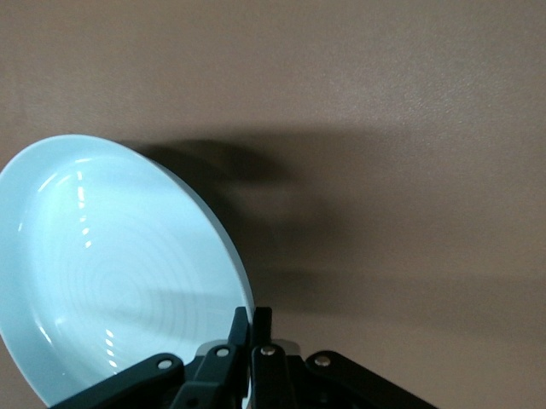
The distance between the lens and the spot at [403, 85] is 0.168 m.
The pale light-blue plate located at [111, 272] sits 0.180 m from the camera.
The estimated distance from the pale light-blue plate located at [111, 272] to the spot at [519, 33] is 0.238 m.
